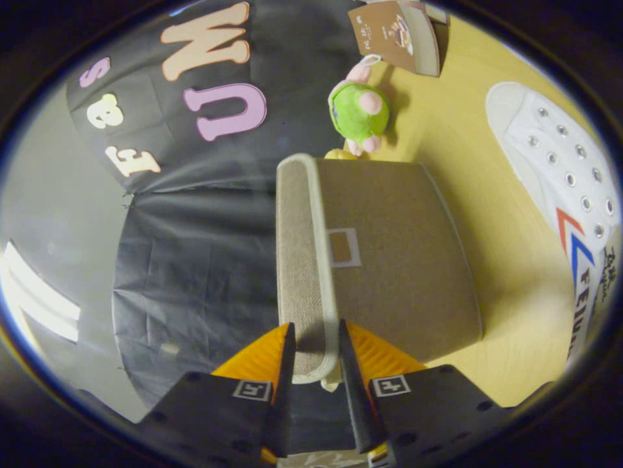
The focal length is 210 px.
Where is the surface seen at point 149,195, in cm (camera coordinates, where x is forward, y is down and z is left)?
(107.0, -29.5, 104.9)

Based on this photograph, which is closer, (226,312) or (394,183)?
(394,183)

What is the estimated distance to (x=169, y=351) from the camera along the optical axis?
2.249 feet

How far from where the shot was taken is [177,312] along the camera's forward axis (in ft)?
2.557

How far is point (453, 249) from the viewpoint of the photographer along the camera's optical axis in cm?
19.4

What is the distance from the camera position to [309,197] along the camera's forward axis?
199 millimetres

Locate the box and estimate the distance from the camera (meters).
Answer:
(403,260), 0.179 meters

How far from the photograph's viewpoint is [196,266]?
0.885 metres

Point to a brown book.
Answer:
(398, 35)

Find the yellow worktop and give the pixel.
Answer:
(453, 130)

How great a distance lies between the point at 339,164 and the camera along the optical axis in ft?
0.786

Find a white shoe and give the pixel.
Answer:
[564, 175]

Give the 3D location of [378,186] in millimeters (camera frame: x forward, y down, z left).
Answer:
(225, -61, -74)

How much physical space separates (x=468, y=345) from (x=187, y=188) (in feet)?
4.397

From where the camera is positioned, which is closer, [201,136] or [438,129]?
[438,129]

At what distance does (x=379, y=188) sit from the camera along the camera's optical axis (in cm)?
22.4

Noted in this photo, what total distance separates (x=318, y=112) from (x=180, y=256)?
37.59 inches

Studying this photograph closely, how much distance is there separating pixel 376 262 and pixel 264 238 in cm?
81.2

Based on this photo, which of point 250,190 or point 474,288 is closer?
point 474,288

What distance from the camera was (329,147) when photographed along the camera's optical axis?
2.730ft

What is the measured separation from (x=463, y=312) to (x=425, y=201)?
0.148 metres
